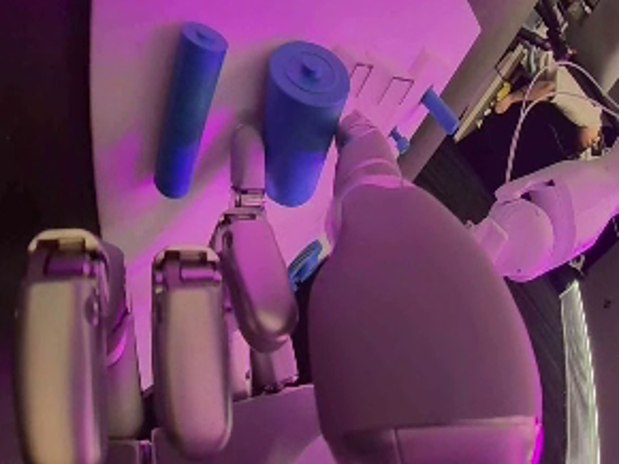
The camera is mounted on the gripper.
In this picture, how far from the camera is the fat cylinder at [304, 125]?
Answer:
It's about 11.1 cm away.
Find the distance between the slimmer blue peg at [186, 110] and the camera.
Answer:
I'd say 7.9 cm.
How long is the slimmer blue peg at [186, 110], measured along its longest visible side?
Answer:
4.8 cm.
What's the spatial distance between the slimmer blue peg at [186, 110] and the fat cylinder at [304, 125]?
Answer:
Straight line: 4.8 cm.
